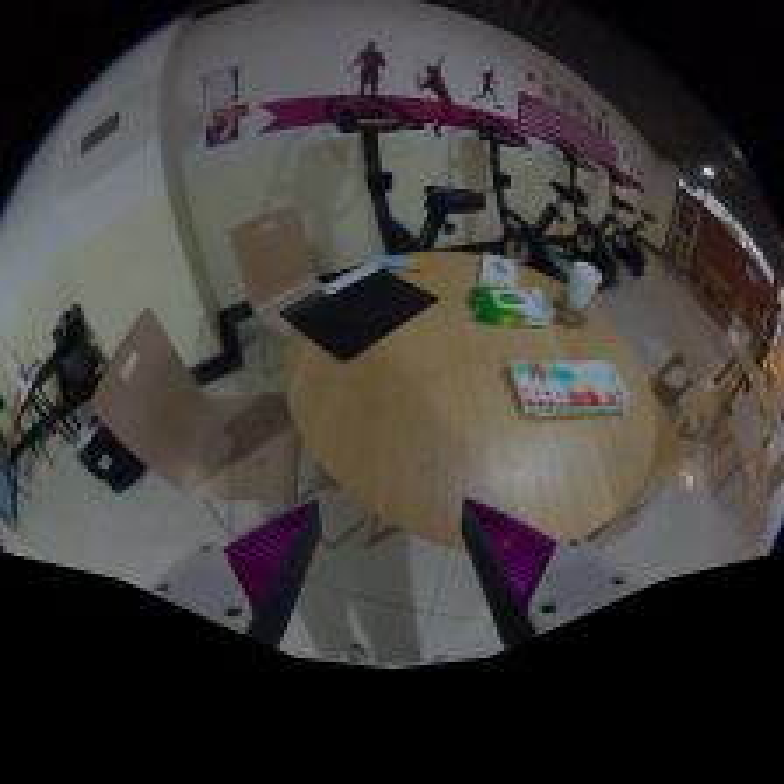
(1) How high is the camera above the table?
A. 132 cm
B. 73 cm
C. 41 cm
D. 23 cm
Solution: C. 41 cm
